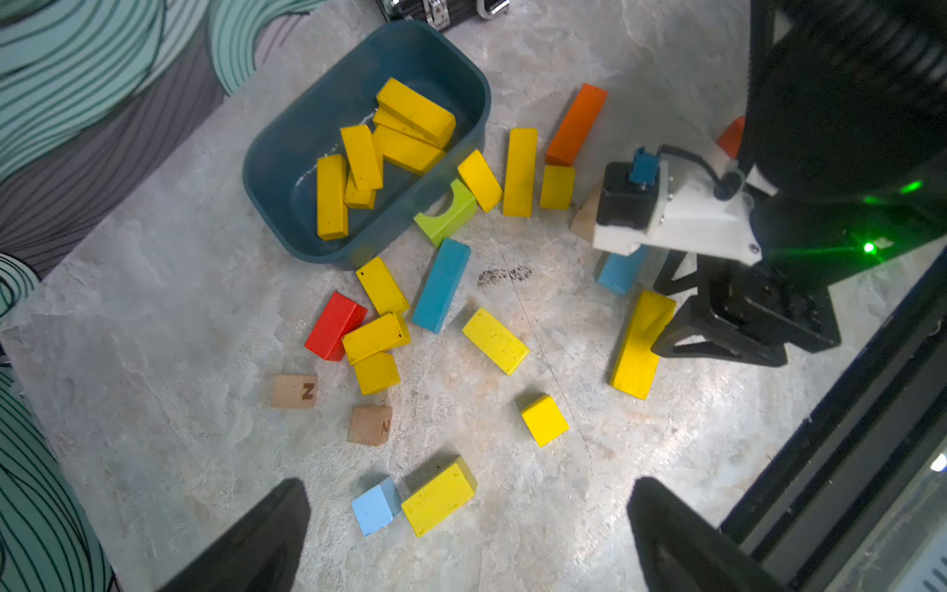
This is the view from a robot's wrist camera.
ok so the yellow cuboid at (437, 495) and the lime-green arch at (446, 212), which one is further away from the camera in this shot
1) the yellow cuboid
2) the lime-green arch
2
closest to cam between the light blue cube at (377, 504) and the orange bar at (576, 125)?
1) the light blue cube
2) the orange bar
1
